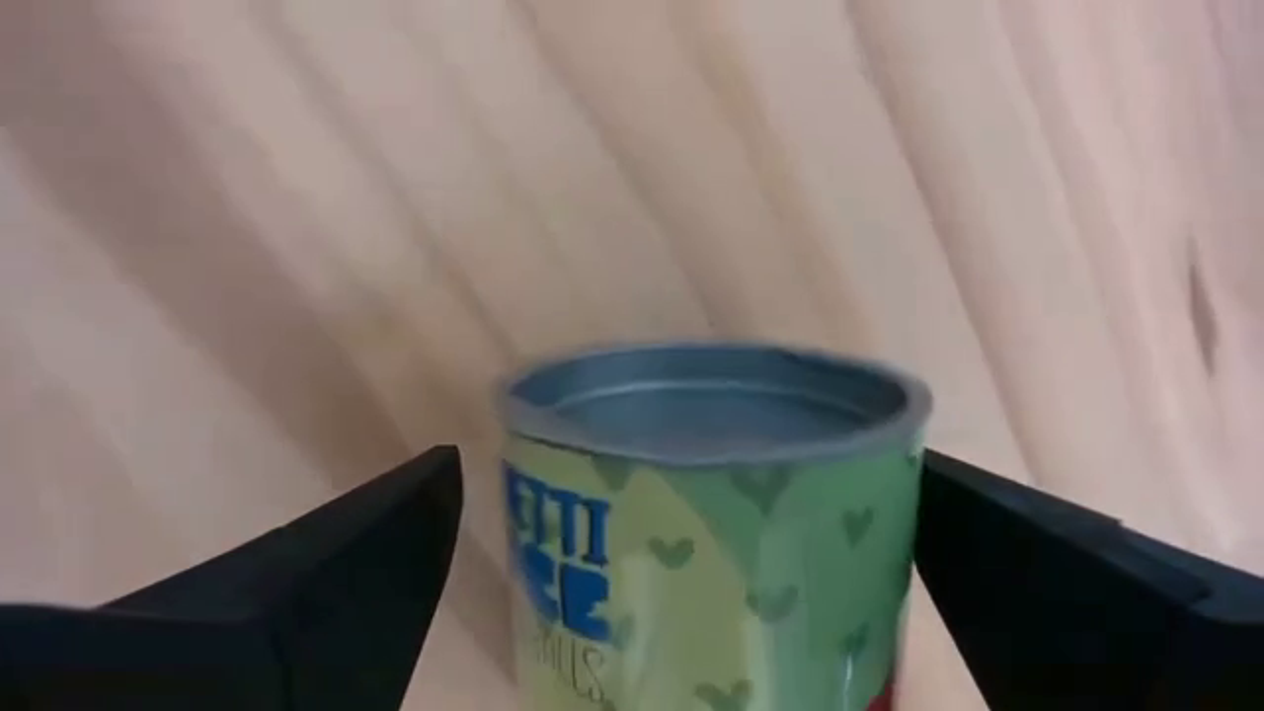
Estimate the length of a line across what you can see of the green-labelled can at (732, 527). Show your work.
Actual size ≈ 5.4 cm
Endpoints: (508, 527), (915, 527)
Apparent size = 915 − 508 = 407 px
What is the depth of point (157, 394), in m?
0.119
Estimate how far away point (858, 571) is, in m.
0.078
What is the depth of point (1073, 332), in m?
0.146
